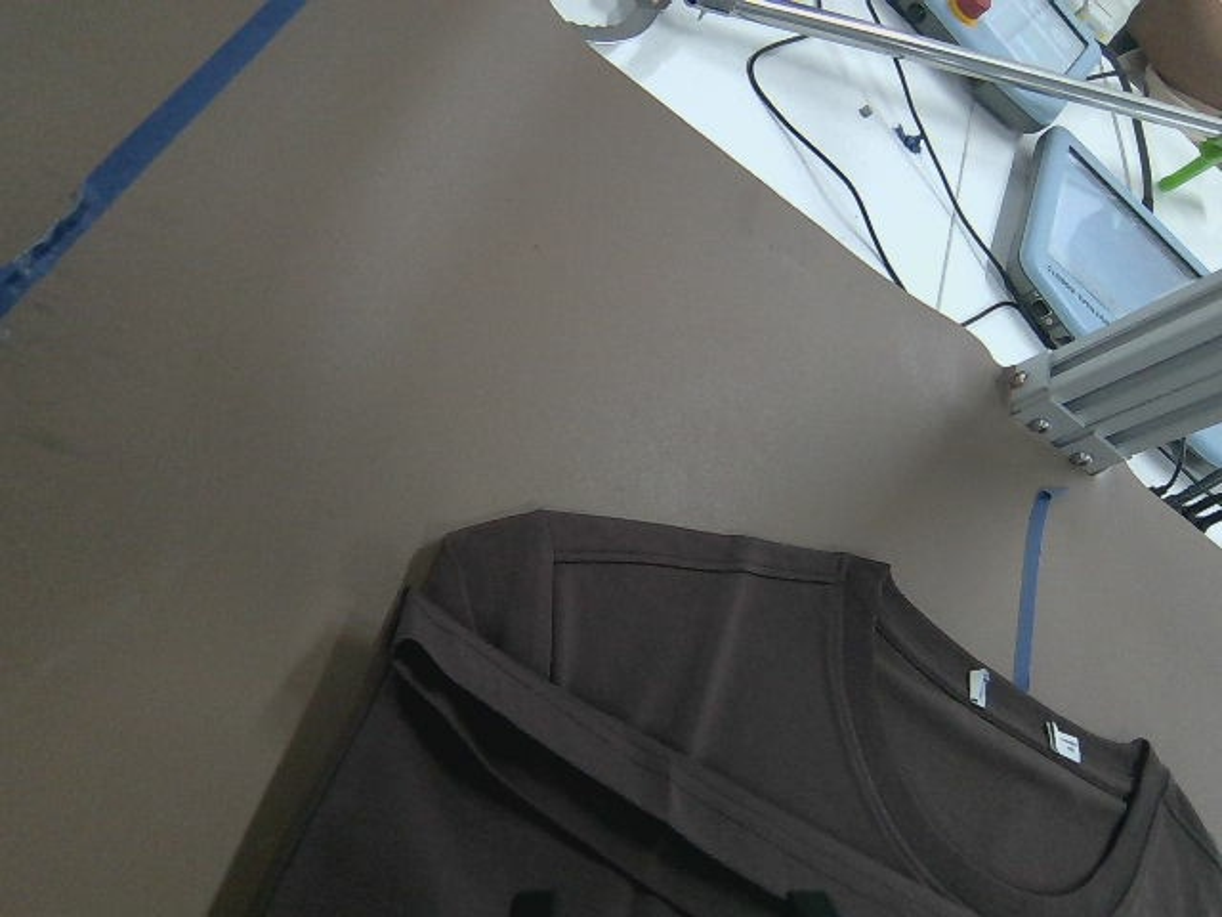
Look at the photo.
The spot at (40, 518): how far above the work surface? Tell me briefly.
Relative to the work surface, the height of the spot at (40, 518) is 0.000 m.

